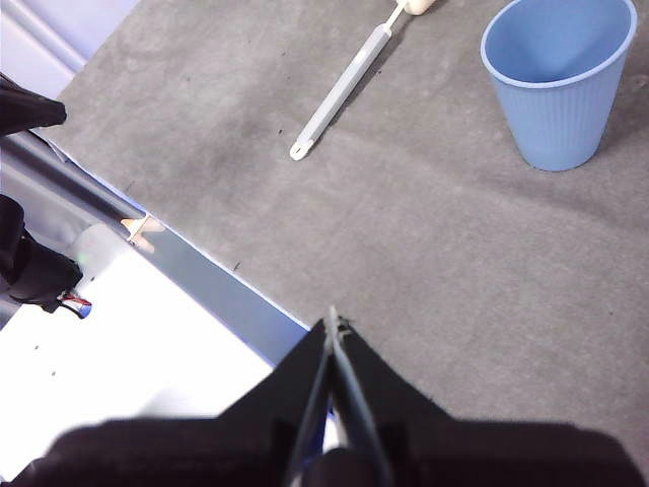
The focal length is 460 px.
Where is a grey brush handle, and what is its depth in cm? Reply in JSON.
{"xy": [381, 35], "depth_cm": 47.4}
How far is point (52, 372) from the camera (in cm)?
48.4
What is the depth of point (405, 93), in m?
0.44
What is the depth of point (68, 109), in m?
0.72
